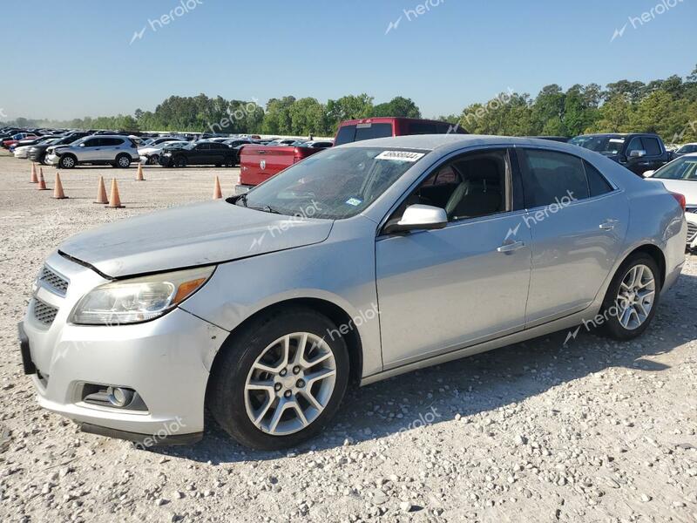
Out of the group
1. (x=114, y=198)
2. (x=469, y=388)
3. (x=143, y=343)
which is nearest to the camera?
(x=143, y=343)

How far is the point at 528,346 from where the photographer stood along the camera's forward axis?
455cm

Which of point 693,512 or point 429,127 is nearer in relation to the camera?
point 693,512

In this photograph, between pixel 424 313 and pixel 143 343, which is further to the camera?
pixel 424 313

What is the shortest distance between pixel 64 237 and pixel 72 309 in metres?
7.19

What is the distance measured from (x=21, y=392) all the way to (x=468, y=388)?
294cm

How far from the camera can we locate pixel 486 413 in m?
3.40

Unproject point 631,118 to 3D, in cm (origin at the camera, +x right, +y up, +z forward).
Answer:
(2595, 1316, 5022)

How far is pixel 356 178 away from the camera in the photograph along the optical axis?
3.61 metres

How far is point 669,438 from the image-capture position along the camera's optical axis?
314 centimetres

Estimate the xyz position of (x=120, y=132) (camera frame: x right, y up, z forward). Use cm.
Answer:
(-2845, 1605, 6831)

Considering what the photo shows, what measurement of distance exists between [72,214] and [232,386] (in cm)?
1067

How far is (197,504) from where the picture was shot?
2.51 m

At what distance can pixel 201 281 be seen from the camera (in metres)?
2.62

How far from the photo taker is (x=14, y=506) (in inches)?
96.7

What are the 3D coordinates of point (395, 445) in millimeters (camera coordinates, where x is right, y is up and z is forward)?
(262, -1018, 3021)

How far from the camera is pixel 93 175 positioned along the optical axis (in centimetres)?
2348

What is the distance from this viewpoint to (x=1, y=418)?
3.21 meters

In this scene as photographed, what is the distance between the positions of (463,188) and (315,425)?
1858 millimetres

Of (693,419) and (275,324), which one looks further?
(693,419)

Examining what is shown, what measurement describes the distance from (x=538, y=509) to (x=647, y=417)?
1309mm

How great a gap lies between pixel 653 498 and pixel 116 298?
271cm

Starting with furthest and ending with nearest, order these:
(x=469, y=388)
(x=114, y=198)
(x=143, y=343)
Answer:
(x=114, y=198), (x=469, y=388), (x=143, y=343)
